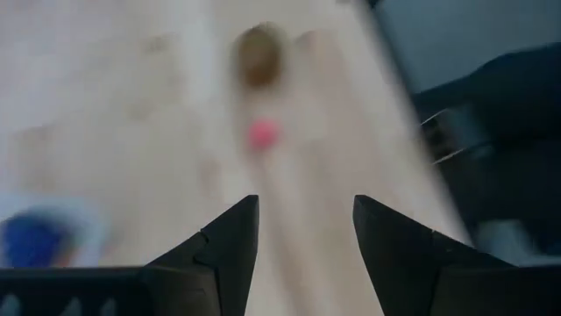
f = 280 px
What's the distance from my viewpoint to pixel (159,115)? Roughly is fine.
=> 31 centimetres
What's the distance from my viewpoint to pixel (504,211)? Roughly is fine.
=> 28 centimetres
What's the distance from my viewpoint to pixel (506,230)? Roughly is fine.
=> 28 centimetres
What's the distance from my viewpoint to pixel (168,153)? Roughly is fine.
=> 30 centimetres
